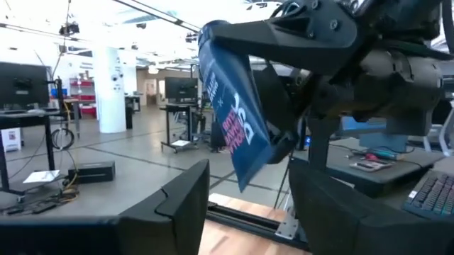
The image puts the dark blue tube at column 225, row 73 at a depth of thirteen centimetres.
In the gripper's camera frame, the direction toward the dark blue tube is up.
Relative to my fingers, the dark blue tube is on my left.
